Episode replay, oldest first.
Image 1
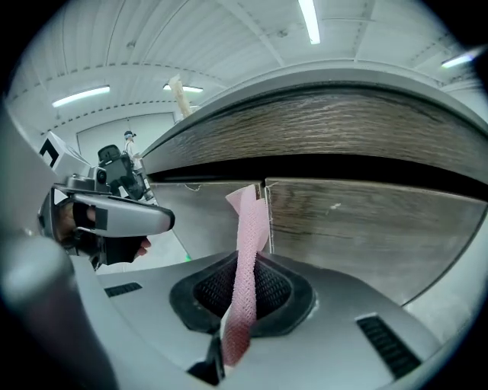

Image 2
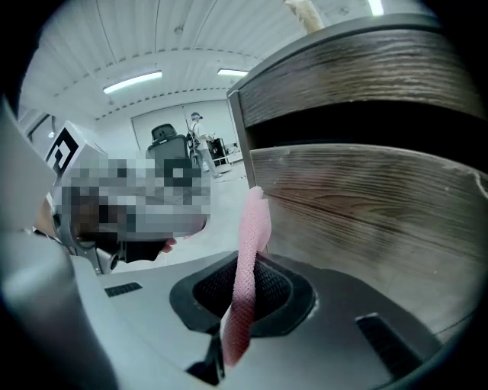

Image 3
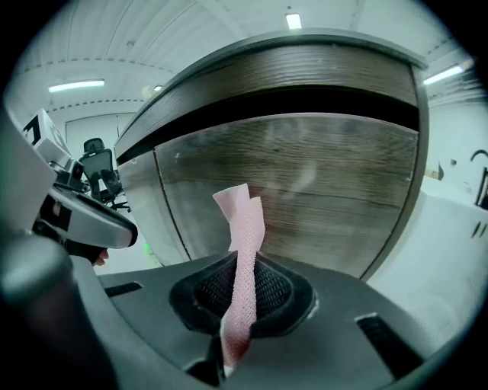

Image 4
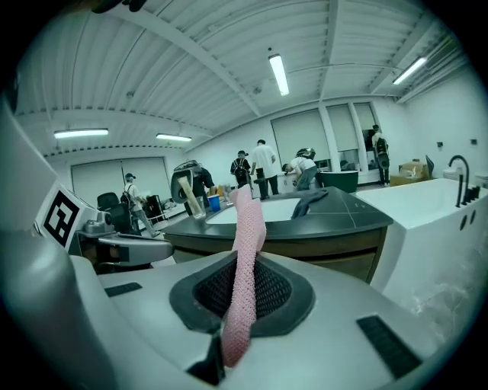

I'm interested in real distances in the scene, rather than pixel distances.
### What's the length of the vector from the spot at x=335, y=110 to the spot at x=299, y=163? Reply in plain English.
It's about 239.6cm.

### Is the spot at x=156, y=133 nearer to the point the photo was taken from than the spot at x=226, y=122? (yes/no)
Yes.

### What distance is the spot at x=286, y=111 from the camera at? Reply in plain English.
I'd say 308.0cm.

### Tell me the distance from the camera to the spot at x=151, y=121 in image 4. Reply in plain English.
The depth is 202.3cm.

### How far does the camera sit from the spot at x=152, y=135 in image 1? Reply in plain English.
About 308.2cm from the camera.

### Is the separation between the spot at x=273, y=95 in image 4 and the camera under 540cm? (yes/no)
Yes.

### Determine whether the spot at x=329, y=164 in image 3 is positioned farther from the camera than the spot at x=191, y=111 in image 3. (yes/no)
No.

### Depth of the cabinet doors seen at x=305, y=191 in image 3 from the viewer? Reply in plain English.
Around 10.3cm.

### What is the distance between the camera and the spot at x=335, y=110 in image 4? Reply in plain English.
The camera is 247.5cm from the spot at x=335, y=110 in image 4.

